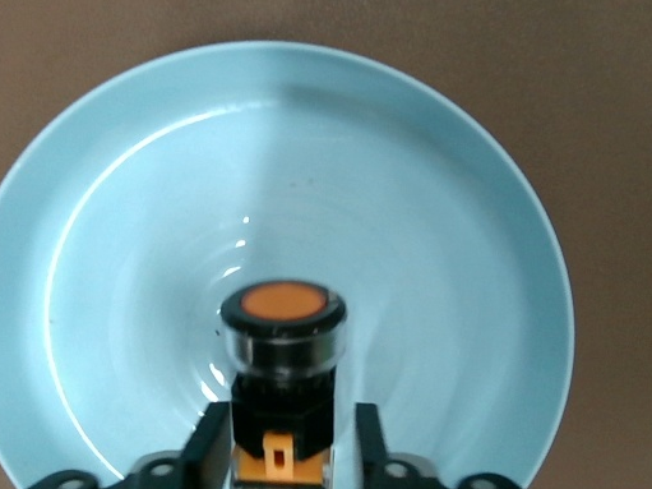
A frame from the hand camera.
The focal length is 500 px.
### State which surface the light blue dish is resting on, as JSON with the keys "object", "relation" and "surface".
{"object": "light blue dish", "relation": "on", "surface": "brown surface"}

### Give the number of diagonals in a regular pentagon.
Five diagonals

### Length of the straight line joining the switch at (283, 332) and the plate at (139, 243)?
6.4 cm

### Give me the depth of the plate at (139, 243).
15.8 cm

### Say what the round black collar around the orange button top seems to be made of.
It seems to be made of plastic.

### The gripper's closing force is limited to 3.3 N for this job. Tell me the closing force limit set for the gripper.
The gripper's closing force is limited to 3.3 N.

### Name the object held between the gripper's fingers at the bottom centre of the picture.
It looks like a push-button switch with an orange top.

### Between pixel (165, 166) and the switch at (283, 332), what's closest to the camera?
the switch at (283, 332)

